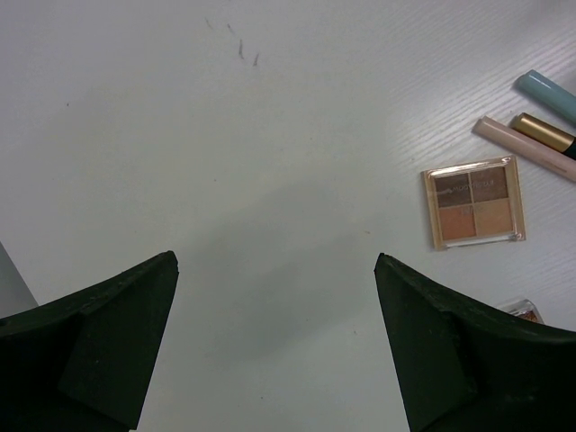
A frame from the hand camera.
The gripper's remaining advance to be level with the brown eyeshadow palette at (474, 200) is 0.107 m.
The sideways correction needed to align the end effector with the brown eyeshadow palette at (474, 200) is 0.154 m right.
